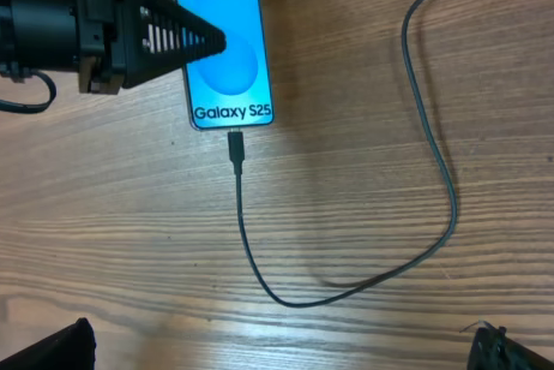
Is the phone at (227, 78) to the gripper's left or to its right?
Left!
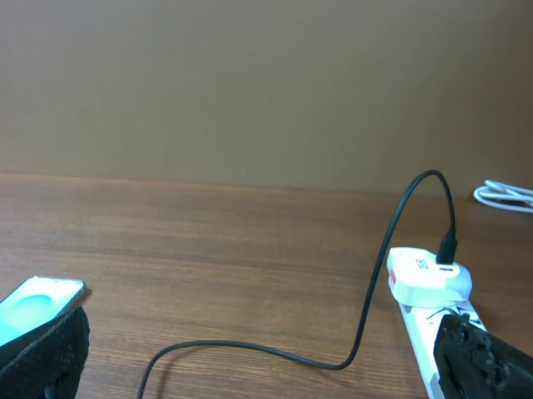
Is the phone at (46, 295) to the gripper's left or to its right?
Left!
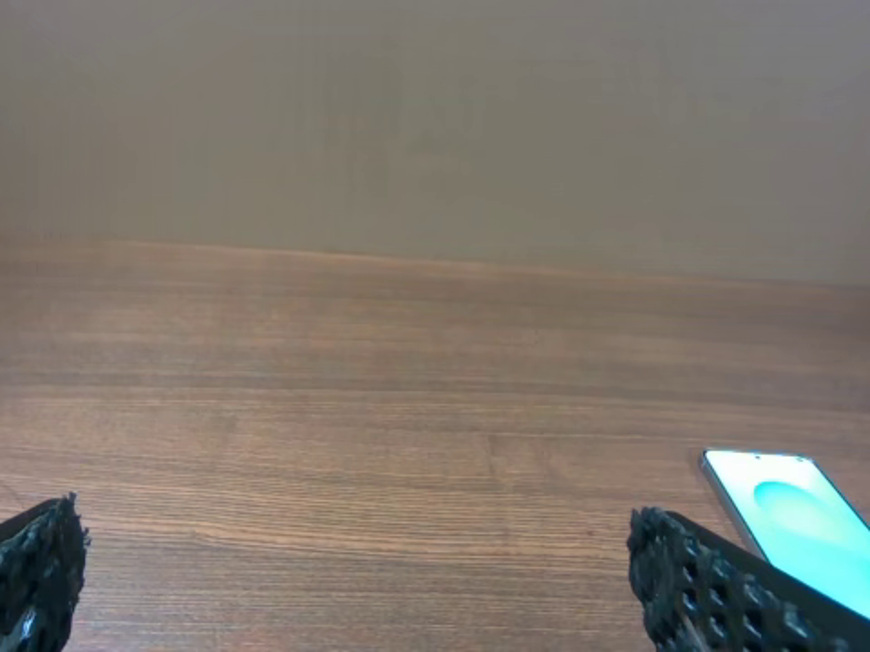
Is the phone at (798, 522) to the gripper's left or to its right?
Right!
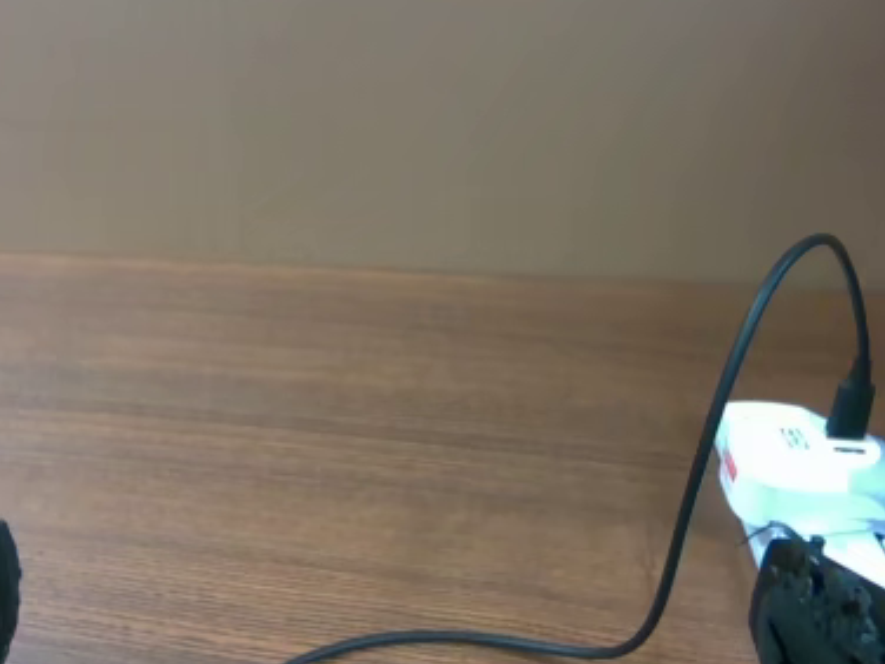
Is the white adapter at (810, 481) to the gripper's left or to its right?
Right!
